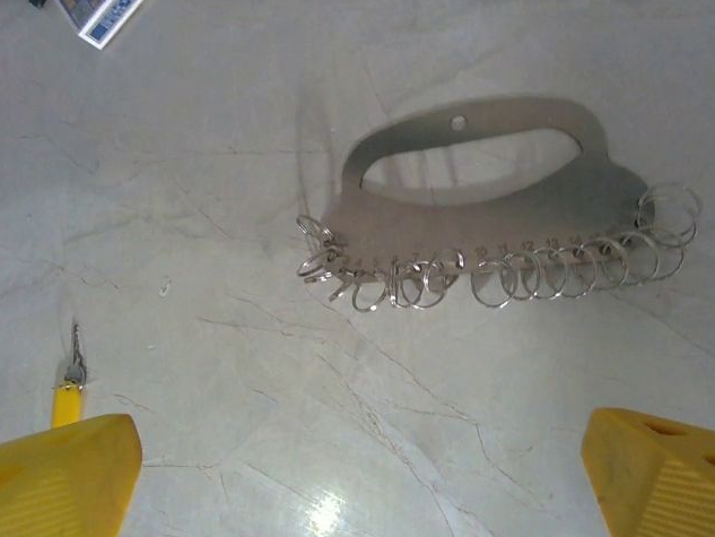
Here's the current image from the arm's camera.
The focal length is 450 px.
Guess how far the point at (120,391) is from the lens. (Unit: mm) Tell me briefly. From the viewpoint of this photo, the point at (120,391) is 267 mm away.
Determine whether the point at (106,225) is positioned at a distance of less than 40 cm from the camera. yes
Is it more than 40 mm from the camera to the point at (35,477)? yes
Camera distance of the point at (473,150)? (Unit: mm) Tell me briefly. The z-distance from the camera to the point at (473,150) is 215 mm.
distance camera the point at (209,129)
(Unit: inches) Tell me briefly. From the lens, the point at (209,129) is about 10.6 in away.
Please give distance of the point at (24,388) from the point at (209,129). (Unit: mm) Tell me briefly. The distance of the point at (24,388) from the point at (209,129) is about 215 mm.
